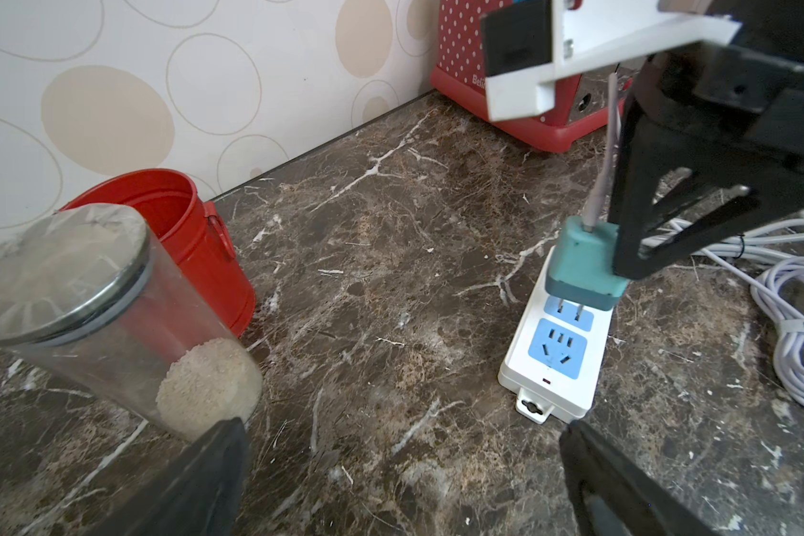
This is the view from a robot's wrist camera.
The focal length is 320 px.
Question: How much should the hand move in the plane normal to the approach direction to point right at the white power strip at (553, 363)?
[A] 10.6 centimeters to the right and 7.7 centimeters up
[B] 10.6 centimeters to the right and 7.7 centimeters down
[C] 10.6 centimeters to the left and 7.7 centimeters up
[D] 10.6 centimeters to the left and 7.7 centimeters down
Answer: B

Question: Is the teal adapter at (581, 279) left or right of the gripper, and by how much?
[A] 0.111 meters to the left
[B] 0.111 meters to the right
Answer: B

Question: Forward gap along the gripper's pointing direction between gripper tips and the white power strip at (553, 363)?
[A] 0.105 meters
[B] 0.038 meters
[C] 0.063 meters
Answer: A

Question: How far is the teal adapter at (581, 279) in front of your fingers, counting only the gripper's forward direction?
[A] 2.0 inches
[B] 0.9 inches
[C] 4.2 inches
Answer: C

